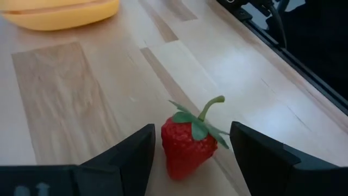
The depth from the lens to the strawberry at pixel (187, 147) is 9 cm.
